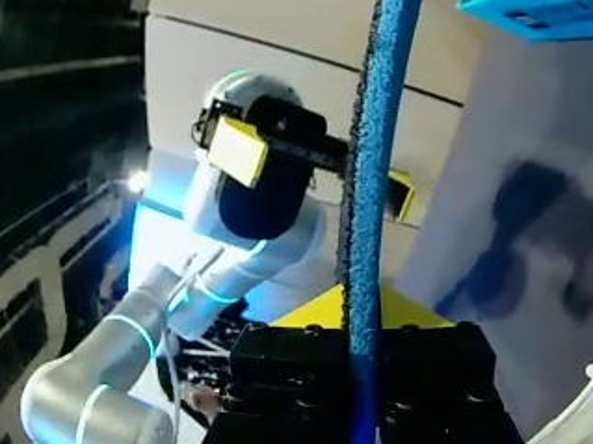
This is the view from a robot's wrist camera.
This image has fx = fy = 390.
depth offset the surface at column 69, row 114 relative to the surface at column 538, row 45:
339 cm
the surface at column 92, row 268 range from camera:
499 cm
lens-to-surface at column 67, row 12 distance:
316 cm
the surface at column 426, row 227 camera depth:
84 cm
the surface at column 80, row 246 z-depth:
471 cm
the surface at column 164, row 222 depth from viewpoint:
201 cm
